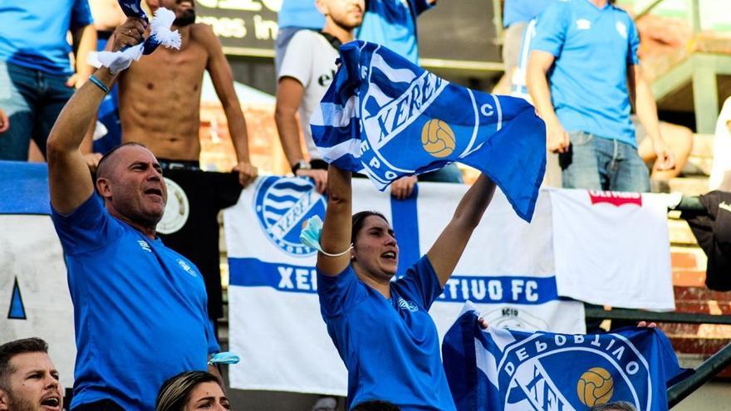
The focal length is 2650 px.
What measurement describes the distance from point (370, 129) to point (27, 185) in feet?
12.3

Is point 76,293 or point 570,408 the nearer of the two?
point 76,293

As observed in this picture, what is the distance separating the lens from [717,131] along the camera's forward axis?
15663mm

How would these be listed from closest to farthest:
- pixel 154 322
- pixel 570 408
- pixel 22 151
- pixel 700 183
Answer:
pixel 154 322
pixel 570 408
pixel 22 151
pixel 700 183

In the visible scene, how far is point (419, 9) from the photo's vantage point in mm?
16101

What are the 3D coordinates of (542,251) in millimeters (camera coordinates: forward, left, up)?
(14147, -941, -248)

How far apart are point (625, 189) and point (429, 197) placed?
1.32 metres

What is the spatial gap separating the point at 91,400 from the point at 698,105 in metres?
15.2

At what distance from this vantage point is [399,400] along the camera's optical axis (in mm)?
8963

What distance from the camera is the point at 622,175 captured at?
14.8m

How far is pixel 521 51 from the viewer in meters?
16.9

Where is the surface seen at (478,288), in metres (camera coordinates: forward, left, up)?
(13.83, -0.59, -0.43)

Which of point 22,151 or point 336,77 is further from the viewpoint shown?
point 22,151

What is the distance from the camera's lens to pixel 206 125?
22.0m

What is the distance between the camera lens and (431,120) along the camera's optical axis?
10.1 m

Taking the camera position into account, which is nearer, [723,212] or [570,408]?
[570,408]

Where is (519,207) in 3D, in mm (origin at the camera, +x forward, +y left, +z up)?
(9861, -572, -9)

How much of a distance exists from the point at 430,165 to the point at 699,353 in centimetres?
537

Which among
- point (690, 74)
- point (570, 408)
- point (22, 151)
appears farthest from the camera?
point (690, 74)

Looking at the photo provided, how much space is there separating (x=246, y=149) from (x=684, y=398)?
260 cm

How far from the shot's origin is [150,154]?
9.55 meters

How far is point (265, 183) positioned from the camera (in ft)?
44.5

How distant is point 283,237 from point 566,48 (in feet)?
9.05
